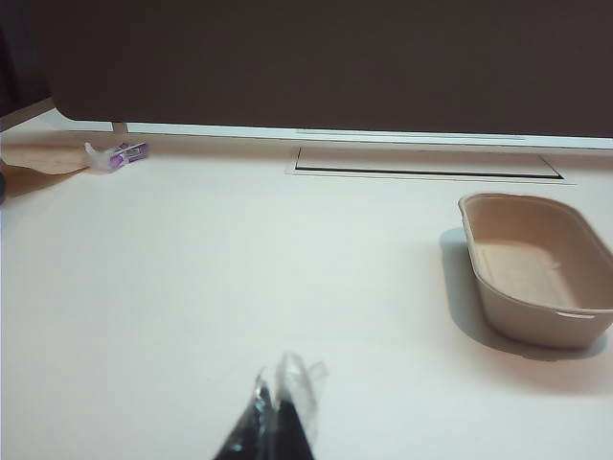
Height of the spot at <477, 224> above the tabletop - 2.2 centimetres
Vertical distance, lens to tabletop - 23.7 centimetres
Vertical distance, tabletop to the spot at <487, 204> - 4.0 centimetres
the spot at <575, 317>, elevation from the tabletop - 4.6 centimetres
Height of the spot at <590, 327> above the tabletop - 3.4 centimetres
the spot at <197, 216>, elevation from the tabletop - 0.0 centimetres
